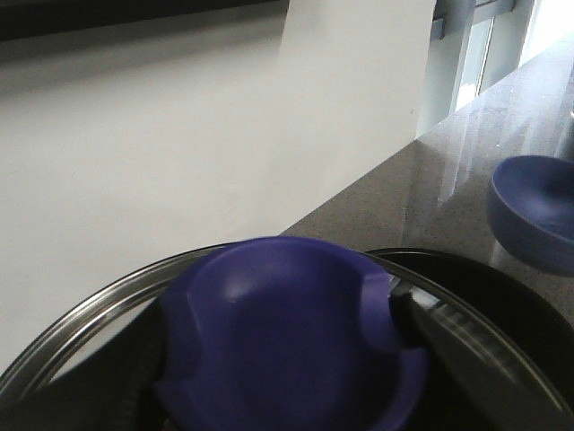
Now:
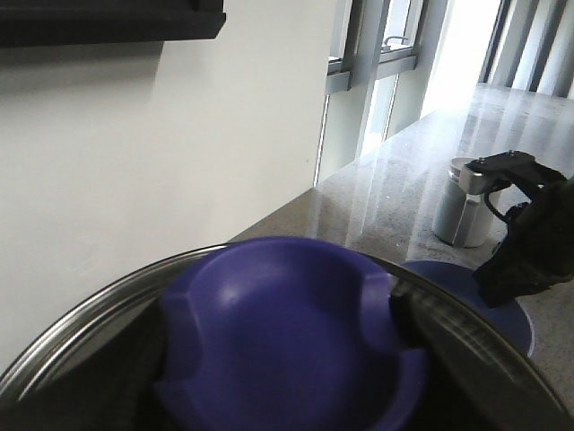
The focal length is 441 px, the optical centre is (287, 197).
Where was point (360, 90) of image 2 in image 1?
[454, 37]
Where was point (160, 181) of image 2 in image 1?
[285, 135]
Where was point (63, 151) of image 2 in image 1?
[214, 108]
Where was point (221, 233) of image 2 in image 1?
[334, 184]
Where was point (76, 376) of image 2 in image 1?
on the gripper
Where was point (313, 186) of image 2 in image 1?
[417, 137]
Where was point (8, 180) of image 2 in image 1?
[176, 134]
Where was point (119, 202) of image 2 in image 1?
[254, 154]
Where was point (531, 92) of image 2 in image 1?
out of view
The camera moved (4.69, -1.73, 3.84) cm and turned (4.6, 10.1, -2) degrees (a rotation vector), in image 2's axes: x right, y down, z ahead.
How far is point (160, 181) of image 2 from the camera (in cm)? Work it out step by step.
In image 1: (285, 135)
Lens distortion: small
Corrected for the turn = (285, 135) rotated by (-4.6, -10.1, 2) degrees = (208, 169)
Parallax in x = 208 - 160 = 48 px
Pixels from centre = 208 - 287 = -79 px
Depth = (focal length × move right - pixels from centre × move ahead) / parallax = (441 × 4.69 - (-79) × 3.84) / 48 = (2068.29 - (-303.36)) / 48 = 2371.65 / 48 = 49.4 cm
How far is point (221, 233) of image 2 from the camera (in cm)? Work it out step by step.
In image 1: (334, 184)
Lens distortion: small
Corrected for the turn = (334, 184) rotated by (-4.6, -10.1, 2) degrees = (256, 220)
Parallax in x = 256 - 221 = 35 px
Pixels from centre = 256 - 287 = -31 px
Depth = (focal length × move right - pixels from centre × move ahead) / parallax = (441 × 4.69 - (-31) × 3.84) / 35 = (2068.29 - (-119.04)) / 35 = 2187.33 / 35 = 62.5 cm
